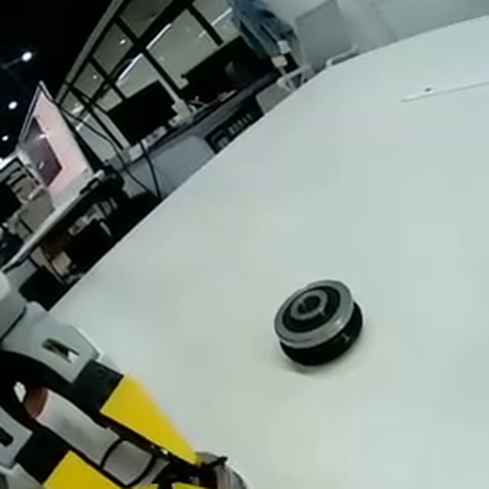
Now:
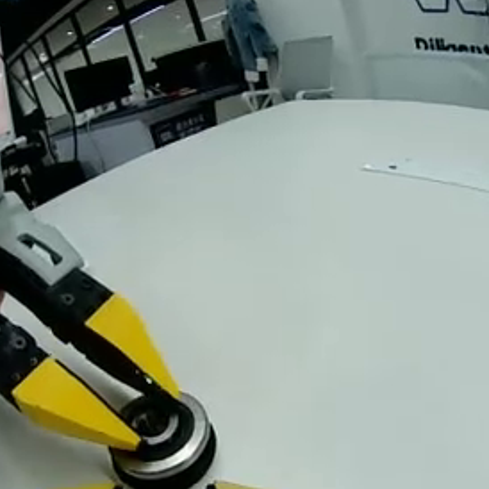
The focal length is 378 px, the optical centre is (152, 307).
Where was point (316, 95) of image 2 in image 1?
[343, 57]
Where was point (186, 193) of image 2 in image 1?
[265, 171]
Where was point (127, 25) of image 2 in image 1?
[145, 52]
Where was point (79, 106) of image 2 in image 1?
[131, 140]
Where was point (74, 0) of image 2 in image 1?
[86, 45]
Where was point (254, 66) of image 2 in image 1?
[278, 51]
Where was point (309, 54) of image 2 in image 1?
[321, 22]
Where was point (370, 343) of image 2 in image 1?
[450, 215]
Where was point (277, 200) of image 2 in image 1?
[343, 149]
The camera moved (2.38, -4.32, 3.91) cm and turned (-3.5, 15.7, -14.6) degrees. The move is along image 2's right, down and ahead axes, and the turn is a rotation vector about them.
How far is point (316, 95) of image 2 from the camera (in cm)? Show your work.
Match in image 1: (343, 57)
Lens distortion: too large to triangulate
Depth ≈ 167.0 cm
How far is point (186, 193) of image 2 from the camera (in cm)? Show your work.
Match in image 1: (265, 171)
Lens distortion: too large to triangulate
Depth ≈ 42.6 cm
